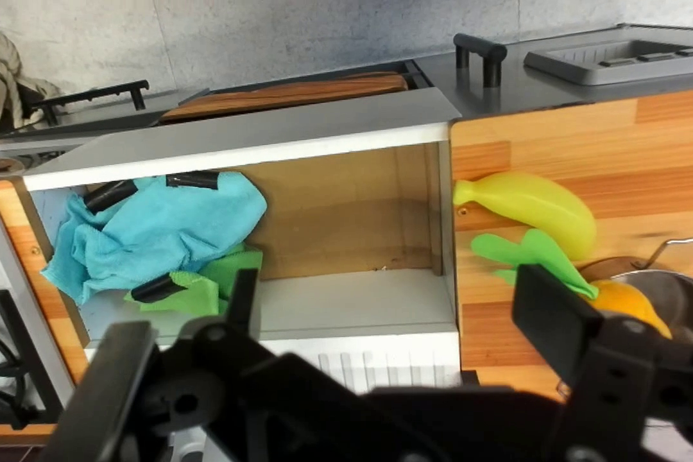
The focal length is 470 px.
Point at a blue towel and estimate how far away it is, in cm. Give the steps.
Location: (171, 228)
Opposite edges: (54, 256), (263, 197)
Size in the image = sqrt((263 - 54)^2 + (256 - 197)^2) = 217 px
Real size ≈ 18.3 cm
Distance from the camera = focal length * real size / size in the image = 470 * 18.3 / 217 = 39.6 cm
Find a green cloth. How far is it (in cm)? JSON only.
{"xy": [202, 300], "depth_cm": 37.1}
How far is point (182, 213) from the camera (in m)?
0.424
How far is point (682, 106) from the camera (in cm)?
28.2
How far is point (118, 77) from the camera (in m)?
0.910
